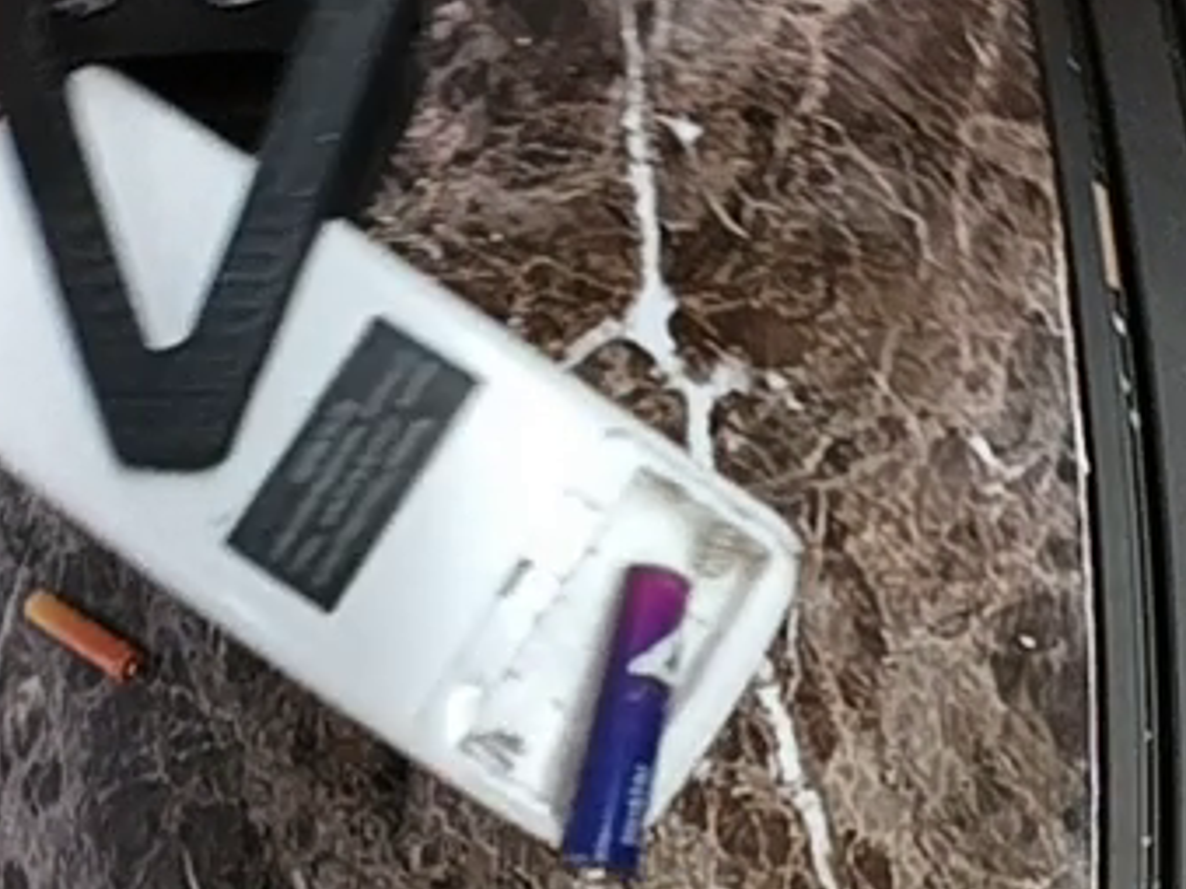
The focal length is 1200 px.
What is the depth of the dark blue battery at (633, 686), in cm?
15.5
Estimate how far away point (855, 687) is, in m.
0.284
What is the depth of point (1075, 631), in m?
0.275
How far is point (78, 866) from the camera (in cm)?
31.7
